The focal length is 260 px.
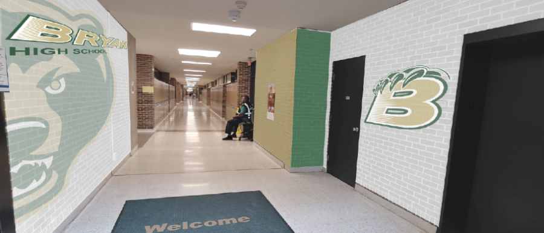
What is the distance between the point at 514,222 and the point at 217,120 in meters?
12.1

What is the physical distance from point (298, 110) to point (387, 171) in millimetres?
1960

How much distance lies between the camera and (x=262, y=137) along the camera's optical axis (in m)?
6.73

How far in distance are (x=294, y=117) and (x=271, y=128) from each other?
50.1 inches

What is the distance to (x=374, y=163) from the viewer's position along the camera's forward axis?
3.73 meters

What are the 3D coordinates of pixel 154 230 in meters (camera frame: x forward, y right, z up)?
(2.75, -1.27, -1.22)

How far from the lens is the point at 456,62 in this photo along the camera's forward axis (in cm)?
264

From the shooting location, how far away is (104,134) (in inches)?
157

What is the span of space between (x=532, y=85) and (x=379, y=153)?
1757 mm

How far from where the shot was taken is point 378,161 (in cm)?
365

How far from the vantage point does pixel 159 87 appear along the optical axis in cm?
1101

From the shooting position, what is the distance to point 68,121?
2812 mm

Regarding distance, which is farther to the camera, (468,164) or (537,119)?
(468,164)

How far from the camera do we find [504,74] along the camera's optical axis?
8.29ft

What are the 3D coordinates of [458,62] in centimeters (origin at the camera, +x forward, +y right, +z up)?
(262, 191, 55)

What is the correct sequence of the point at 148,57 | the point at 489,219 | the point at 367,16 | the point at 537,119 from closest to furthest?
the point at 537,119, the point at 489,219, the point at 367,16, the point at 148,57

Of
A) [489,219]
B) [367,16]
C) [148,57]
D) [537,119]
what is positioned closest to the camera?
[537,119]

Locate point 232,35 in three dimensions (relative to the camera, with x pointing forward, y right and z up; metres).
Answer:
(5.45, -0.85, 1.73)

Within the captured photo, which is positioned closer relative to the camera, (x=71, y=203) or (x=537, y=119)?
(x=537, y=119)

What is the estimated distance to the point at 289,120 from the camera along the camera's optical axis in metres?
5.02

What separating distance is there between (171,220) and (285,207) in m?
1.43

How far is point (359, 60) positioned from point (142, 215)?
3.79 m
